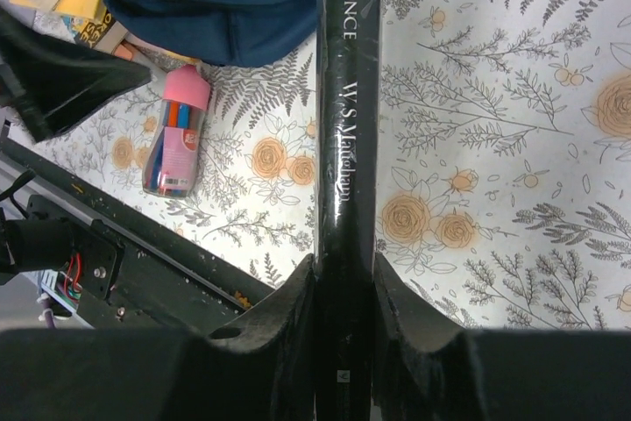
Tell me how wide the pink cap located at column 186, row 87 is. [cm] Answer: 4.3 cm, roughly.
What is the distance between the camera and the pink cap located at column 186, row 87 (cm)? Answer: Looks like 36.6 cm.
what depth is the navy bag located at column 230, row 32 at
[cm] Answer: 33.1 cm, roughly.
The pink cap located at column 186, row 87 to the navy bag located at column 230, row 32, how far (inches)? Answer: Close to 2.9 in.
